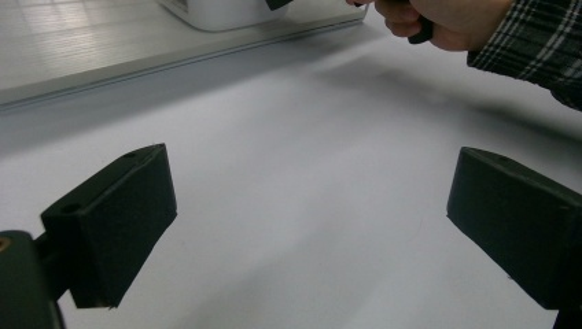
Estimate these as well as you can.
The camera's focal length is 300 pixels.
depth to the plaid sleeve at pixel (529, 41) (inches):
9.2
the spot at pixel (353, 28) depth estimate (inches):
15.0
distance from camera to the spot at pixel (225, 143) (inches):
8.0
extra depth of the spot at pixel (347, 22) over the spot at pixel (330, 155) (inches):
6.6
